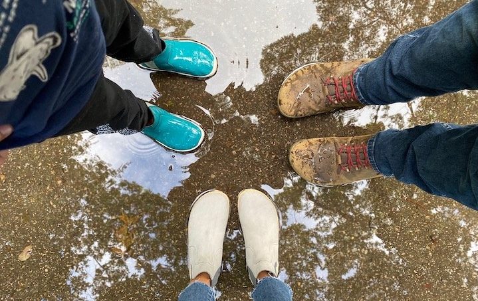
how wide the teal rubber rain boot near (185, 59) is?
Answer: Approximately 7.3 centimetres
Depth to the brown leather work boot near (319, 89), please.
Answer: Approximately 87.2 centimetres
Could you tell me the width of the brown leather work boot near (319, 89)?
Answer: Approximately 10.2 centimetres
